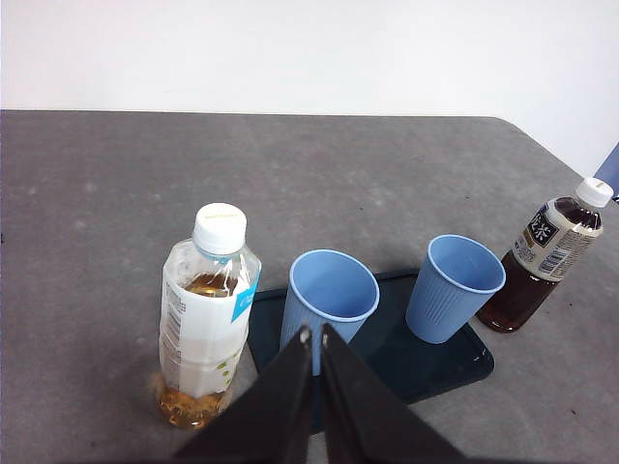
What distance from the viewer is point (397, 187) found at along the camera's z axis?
2.495 ft

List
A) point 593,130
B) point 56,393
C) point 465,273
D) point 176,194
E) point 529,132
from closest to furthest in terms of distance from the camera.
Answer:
point 56,393, point 465,273, point 176,194, point 529,132, point 593,130

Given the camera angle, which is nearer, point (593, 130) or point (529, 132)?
point (529, 132)

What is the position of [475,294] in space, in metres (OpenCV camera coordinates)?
(0.157, 0.061, 0.438)

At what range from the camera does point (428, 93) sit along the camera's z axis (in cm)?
98.5

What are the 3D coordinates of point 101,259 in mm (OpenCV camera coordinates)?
(-239, 30, 488)

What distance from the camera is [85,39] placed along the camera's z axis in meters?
0.626

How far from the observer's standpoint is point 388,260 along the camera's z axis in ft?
2.008

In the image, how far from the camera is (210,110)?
78.6 cm

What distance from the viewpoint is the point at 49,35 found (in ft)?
1.981

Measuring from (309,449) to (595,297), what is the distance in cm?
51.3

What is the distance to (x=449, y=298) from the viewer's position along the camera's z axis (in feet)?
1.487

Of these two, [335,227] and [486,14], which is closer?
[335,227]

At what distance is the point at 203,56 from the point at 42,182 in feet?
1.041

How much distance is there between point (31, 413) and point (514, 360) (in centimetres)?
49.9

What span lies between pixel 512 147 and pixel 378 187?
452mm

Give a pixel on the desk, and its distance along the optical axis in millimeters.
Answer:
(98, 193), 564 millimeters

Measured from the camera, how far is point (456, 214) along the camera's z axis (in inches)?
29.31
